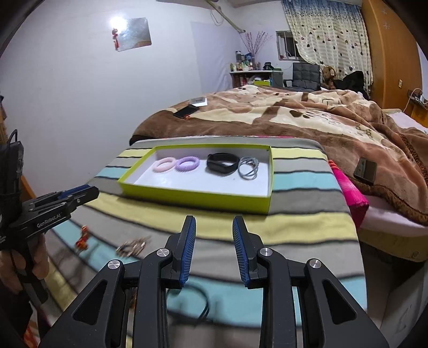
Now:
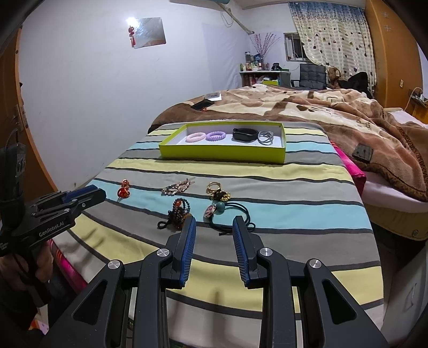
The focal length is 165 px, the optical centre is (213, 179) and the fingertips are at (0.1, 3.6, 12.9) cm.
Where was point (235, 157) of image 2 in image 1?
[204, 203]
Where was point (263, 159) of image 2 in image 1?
[240, 208]
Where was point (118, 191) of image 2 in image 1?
[77, 242]
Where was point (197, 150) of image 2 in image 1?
[159, 192]
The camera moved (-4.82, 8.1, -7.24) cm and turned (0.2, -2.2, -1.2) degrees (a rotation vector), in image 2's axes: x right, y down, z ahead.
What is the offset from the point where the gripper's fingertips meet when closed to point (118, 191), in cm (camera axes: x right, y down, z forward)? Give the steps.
Match in image 1: (77, 242)
Lens distortion: too large to triangulate
Estimated depth ≈ 27.7 cm
Right of the camera ≈ -18.0 cm
Down from the camera ≈ 2.3 cm
From the fingertips = (right, down, depth) − fingertips = (-18.0, 2.3, 27.7) − (0.1, 3.6, 12.9) = (-18.1, -1.3, 14.8) cm
If I closed now, would that point be between the fingertips? no
